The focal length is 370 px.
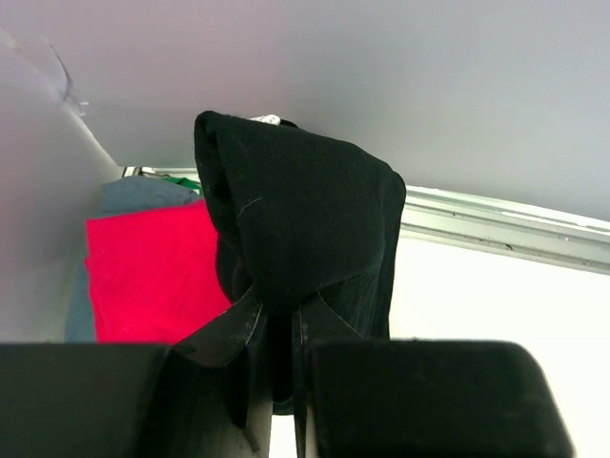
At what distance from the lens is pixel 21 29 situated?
310mm

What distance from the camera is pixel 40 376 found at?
0.03m

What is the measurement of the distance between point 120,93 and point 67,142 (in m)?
0.10

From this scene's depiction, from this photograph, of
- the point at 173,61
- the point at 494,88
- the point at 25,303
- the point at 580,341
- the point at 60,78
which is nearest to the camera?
the point at 494,88

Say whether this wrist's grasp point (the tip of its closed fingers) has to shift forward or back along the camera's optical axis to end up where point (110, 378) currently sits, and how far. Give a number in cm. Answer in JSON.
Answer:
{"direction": "back", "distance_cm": 11.5}

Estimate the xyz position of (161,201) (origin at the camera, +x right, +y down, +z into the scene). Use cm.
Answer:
(-16.5, -3.9, 44.0)

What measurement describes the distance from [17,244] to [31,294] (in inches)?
2.50

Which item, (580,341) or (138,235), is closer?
(138,235)

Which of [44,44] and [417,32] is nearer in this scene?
[417,32]

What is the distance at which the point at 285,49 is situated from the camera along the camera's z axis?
0.953 feet

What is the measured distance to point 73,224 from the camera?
456mm

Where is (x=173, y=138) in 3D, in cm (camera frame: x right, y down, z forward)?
(-15.3, -11.6, 44.6)

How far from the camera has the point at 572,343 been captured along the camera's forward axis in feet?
1.45

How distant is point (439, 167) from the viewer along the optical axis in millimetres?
436

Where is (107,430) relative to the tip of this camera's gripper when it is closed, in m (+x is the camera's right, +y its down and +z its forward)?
(-0.012, 0.001, -0.116)

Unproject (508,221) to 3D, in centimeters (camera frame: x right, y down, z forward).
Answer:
(27.4, -1.8, 48.8)

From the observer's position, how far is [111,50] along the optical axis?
320 mm

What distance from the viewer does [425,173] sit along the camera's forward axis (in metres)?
0.46

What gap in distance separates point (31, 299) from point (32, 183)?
0.13 m

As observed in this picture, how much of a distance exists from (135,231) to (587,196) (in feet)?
1.66

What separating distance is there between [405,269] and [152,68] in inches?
13.97

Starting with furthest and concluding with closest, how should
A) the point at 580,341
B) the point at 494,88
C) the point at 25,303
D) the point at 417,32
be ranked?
1. the point at 580,341
2. the point at 25,303
3. the point at 494,88
4. the point at 417,32

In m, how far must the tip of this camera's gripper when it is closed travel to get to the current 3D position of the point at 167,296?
0.26

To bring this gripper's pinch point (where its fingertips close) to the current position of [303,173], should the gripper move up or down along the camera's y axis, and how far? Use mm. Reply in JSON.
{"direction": "up", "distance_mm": 43}

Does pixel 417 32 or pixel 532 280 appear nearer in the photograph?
pixel 417 32

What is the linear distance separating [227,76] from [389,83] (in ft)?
0.47

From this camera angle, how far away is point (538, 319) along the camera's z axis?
0.45 metres
